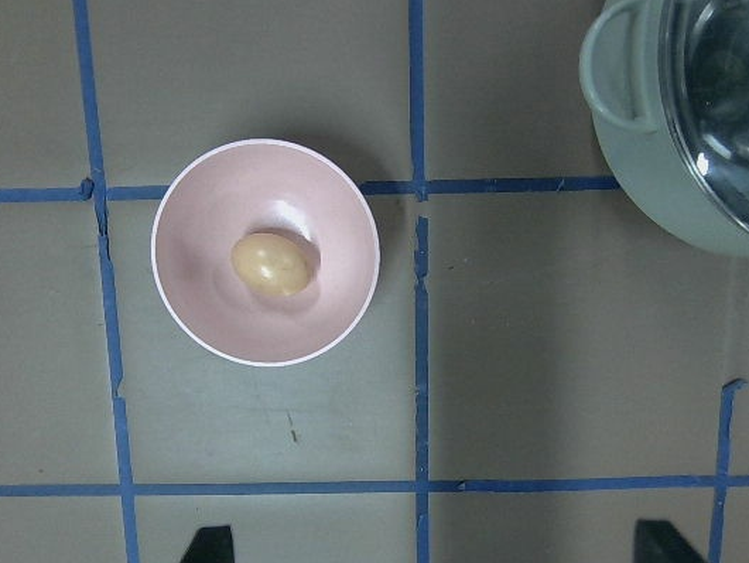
If the wrist camera were aimed at the egg at <269, 262>, which way should it pan to aim at the lid, right or left?
[A] left [B] right

B

Does nudging the lid toward the left edge of the picture mean closing in on the egg at <269, 262> sideways?
[A] yes [B] no

A

Were the photo printed and hung upside down on a wall, which of the lid or the egg at <269, 262> would be seen nearer the floor?
[A] the egg [B] the lid

B

If a scanner read this picture from top to bottom, which of the egg at <269, 262> or the lid would get scanned last?
[A] the lid [B] the egg

B

